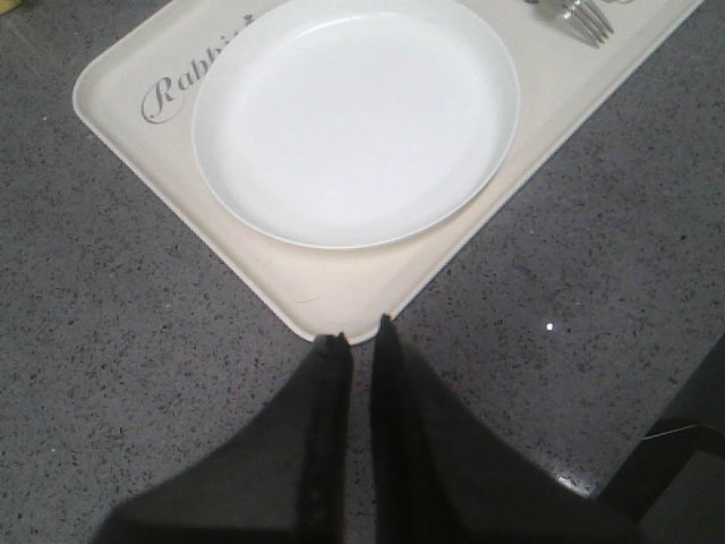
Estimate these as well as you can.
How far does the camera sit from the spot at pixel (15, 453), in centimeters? 27.4 centimeters
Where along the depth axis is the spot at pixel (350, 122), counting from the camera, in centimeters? 32.9 centimeters
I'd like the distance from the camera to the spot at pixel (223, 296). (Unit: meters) 0.295 meters
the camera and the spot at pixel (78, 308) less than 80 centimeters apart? yes
